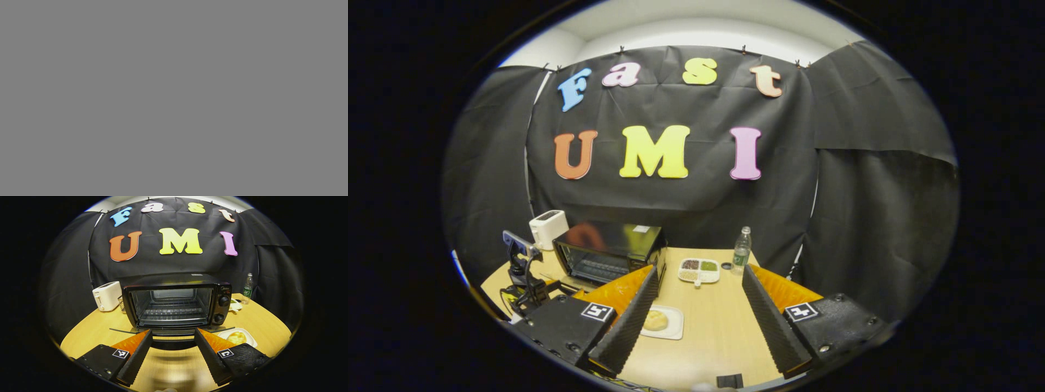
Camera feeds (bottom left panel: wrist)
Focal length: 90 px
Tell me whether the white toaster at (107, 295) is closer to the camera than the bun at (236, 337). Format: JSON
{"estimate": false}
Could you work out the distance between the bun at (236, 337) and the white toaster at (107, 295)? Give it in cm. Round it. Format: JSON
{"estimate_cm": 62}
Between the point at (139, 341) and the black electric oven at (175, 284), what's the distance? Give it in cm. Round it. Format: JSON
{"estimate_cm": 18}
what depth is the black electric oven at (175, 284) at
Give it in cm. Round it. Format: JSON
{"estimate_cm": 23}
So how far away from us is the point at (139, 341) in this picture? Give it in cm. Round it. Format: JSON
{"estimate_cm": 10}
